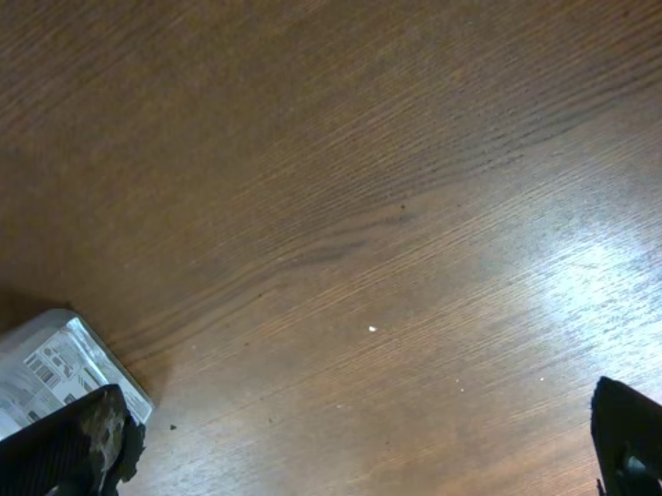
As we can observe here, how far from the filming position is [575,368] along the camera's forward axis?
12.67 inches

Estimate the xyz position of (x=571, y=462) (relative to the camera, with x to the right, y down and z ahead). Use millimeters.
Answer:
(195, 174, 354)

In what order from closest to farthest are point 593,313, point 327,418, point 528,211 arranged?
point 528,211
point 593,313
point 327,418

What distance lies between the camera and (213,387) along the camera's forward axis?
0.344 meters

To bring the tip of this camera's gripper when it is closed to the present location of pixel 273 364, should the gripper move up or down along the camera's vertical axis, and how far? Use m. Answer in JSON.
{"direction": "down", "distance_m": 0.052}

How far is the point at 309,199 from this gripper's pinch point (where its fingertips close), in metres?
0.203

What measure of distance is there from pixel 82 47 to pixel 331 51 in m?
0.144

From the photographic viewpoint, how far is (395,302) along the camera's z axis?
31.0 cm

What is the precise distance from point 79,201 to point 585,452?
419 millimetres

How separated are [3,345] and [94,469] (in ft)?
0.850

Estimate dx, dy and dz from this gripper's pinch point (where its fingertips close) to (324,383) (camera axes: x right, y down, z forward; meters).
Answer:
(-0.007, 0.068, 0.242)

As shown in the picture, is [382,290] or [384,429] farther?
[384,429]

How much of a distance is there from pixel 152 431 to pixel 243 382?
3.66 inches

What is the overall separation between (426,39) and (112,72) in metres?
0.183

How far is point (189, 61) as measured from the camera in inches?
10.20

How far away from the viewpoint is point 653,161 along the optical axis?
0.266 metres

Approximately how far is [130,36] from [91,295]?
175 mm

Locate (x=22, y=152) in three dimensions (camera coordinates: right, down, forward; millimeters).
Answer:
(-193, -60, 284)

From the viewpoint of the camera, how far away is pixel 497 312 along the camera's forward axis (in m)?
0.309

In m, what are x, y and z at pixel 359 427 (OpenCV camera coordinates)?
(0.023, 0.142, 0.351)

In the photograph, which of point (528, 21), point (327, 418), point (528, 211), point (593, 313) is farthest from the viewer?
point (327, 418)

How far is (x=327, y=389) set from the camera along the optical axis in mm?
339

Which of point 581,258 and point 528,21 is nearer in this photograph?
point 528,21

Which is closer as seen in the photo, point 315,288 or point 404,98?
point 404,98

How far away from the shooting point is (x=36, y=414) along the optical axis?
26.0cm

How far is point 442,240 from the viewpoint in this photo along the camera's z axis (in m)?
0.292

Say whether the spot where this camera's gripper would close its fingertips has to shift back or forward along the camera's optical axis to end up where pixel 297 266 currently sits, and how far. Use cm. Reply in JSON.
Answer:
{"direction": "forward", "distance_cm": 20.8}
